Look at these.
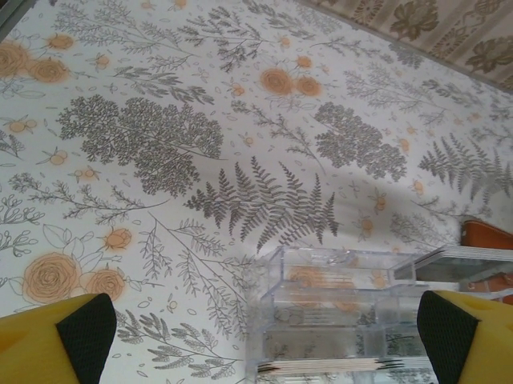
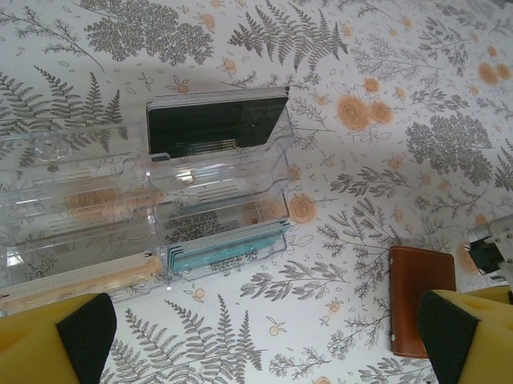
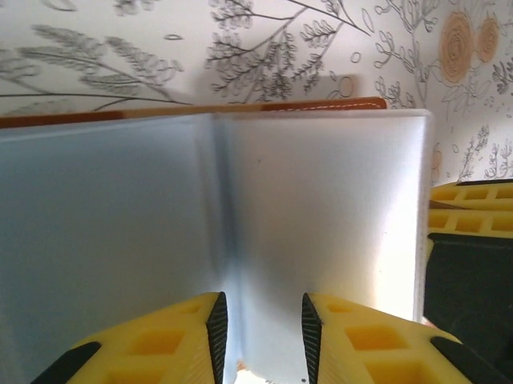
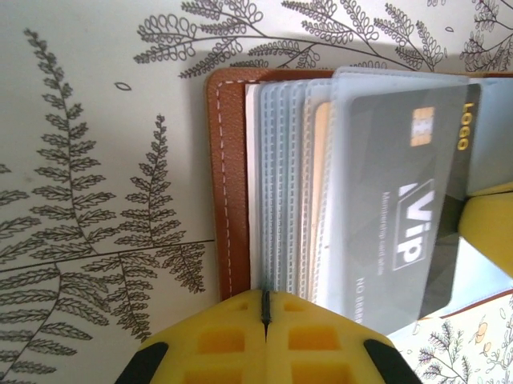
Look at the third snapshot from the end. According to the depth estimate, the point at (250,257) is 28.3 centimeters from the camera.
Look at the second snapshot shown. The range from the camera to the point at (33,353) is 6.3 centimeters.
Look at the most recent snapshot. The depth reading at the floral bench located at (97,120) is 6.8 centimeters.
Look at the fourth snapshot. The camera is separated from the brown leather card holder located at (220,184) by 8.0 centimeters.
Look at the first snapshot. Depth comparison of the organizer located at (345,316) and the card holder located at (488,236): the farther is the card holder.
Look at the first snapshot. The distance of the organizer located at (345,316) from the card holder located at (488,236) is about 20.2 centimeters.
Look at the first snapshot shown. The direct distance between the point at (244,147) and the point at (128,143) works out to 11.6 centimeters.
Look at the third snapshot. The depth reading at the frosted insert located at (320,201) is 8.7 centimeters.
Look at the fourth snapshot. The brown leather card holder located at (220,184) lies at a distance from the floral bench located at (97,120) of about 3.2 centimeters.
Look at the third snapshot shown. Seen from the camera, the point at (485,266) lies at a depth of 10.2 centimeters.
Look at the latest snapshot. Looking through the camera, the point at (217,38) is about 7.6 centimeters away.
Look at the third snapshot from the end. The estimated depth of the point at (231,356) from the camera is 25.5 centimeters.
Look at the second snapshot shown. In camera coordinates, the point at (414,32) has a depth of 45.2 centimeters.
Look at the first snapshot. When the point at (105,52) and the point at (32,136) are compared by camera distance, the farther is the point at (105,52).
